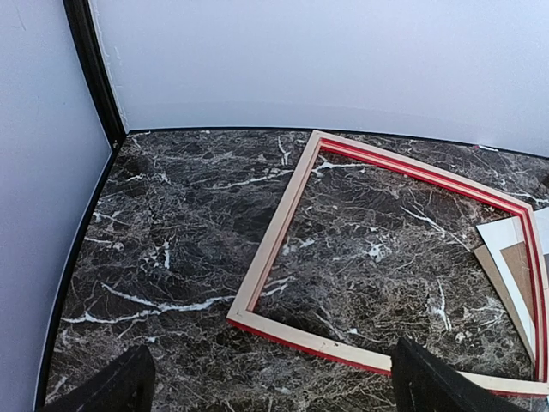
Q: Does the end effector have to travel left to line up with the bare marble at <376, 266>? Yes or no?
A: No
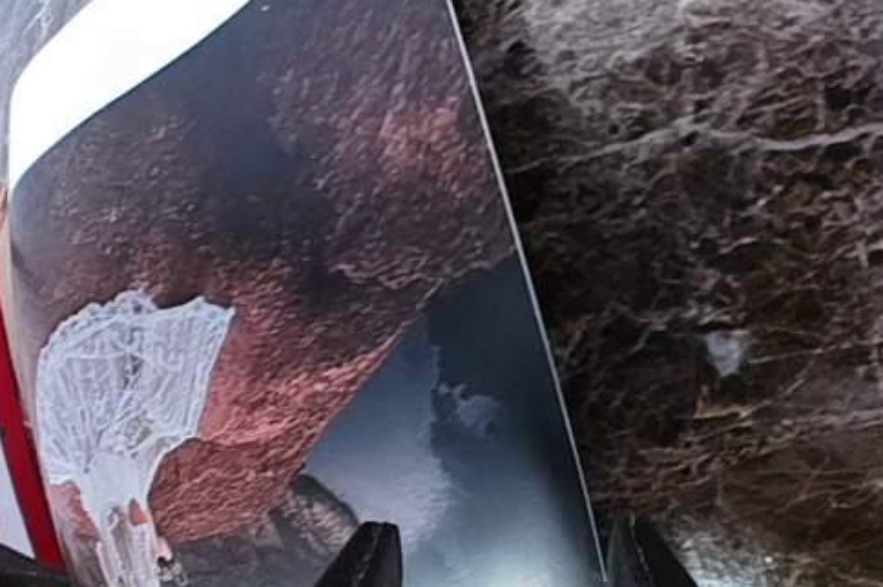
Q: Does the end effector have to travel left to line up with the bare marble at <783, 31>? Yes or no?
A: No
